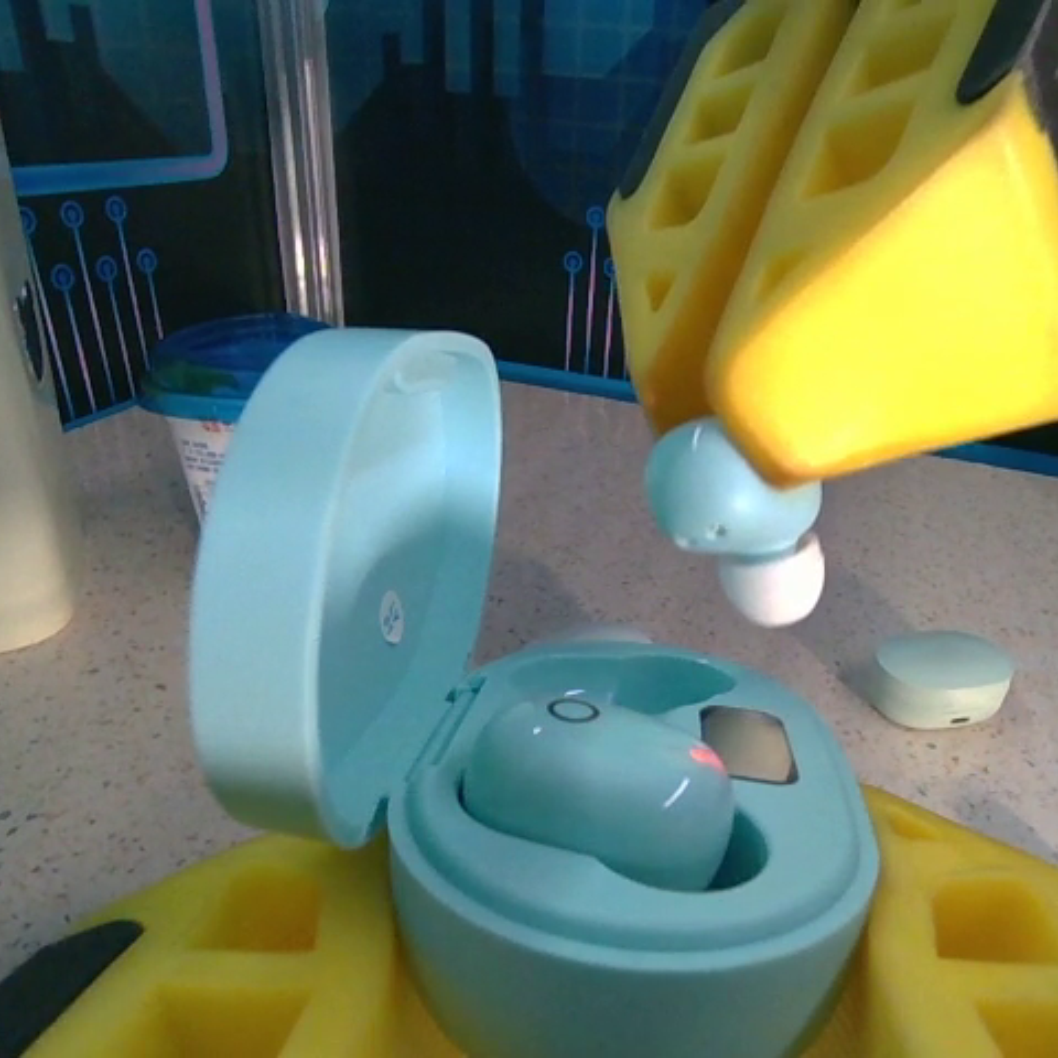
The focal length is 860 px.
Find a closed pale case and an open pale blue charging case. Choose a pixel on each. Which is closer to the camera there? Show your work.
Closed pale case: at (946, 677), depth ~ 34.3 cm
Open pale blue charging case: at (622, 882), depth ~ 5.6 cm
Depths: 5.6 < 34.3
Closer: open pale blue charging case
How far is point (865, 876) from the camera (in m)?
0.062
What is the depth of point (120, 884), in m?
0.259
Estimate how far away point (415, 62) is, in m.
0.705
